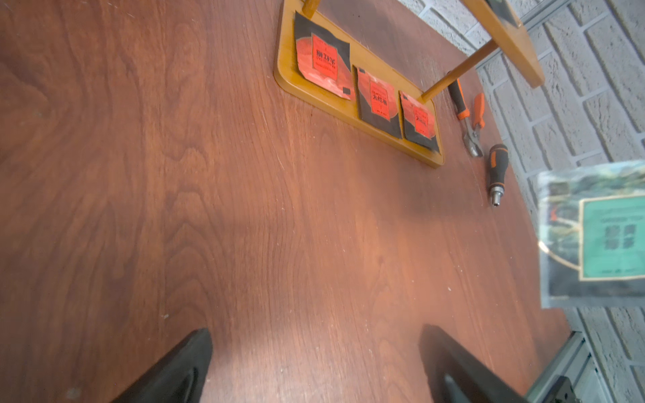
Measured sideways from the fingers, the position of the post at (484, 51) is 23.5 cm to the right.
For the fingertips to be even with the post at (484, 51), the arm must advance 31.2 cm.
